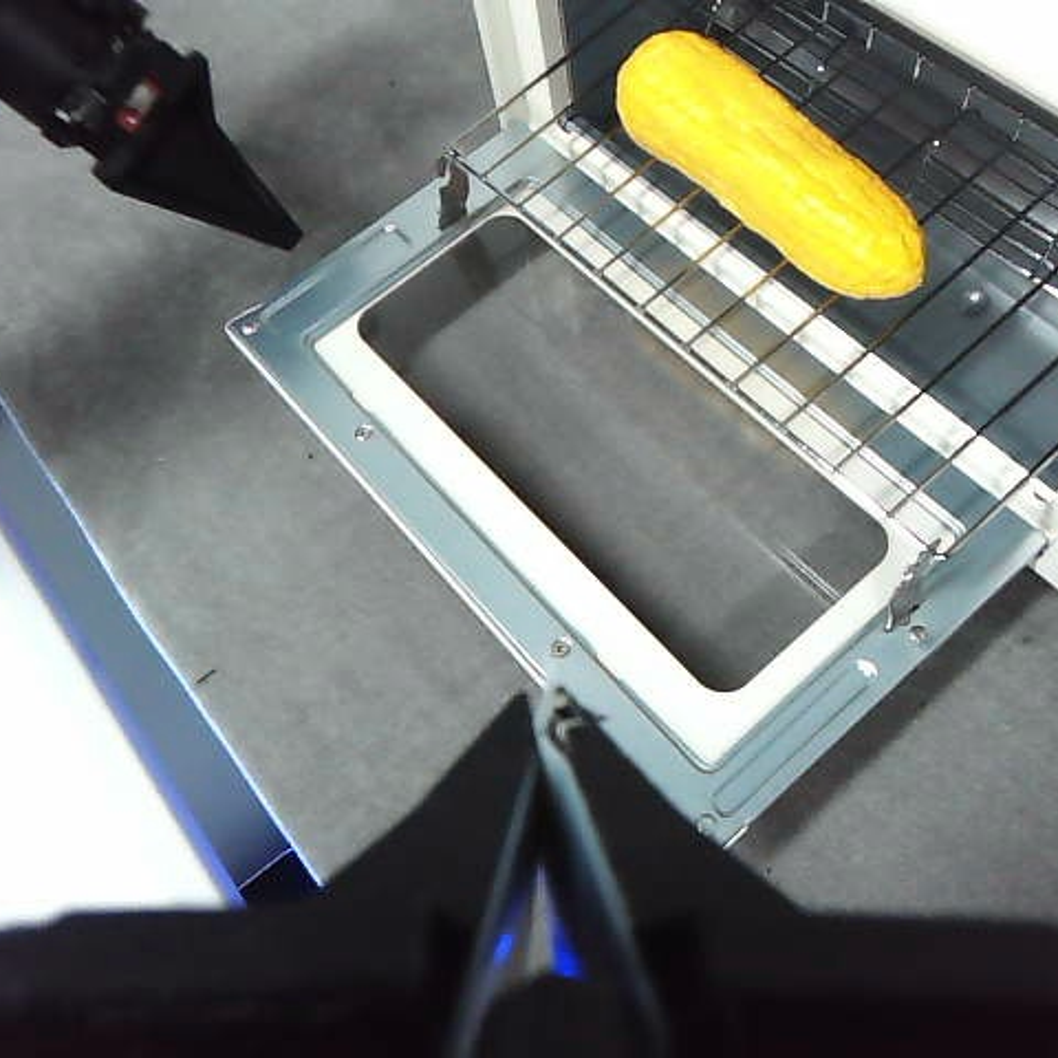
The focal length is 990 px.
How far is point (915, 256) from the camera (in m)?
0.319
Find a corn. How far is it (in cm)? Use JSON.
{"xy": [765, 155], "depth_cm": 33.0}
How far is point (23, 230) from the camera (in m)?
0.520
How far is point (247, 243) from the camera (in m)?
0.499
